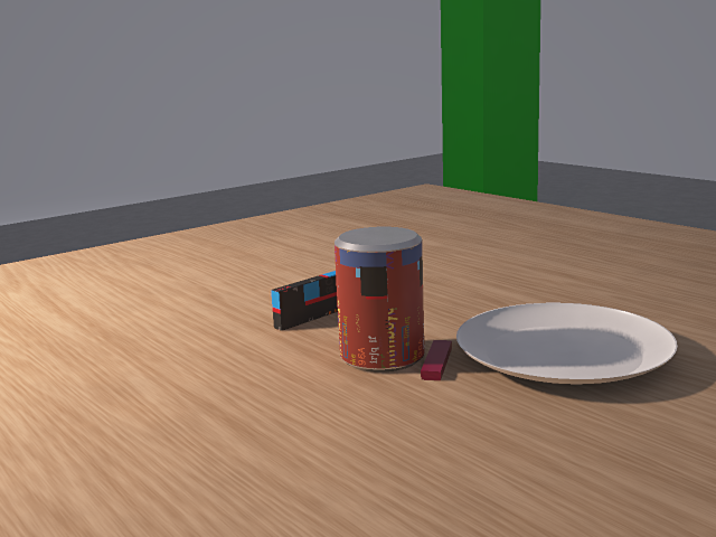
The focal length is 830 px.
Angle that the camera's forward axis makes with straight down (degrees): 74
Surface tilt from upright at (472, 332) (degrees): 60
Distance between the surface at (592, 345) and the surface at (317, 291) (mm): 270
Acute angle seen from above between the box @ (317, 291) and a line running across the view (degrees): 44
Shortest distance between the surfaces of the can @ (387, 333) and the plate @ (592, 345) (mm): 28
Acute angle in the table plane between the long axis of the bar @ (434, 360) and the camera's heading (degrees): 14
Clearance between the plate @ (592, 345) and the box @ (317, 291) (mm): 152
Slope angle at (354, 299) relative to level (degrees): 90
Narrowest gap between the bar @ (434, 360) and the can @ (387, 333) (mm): 4
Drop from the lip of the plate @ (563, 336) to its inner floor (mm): 14
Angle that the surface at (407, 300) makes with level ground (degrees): 90
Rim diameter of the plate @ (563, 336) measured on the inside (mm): 178
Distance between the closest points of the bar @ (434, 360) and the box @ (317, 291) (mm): 142
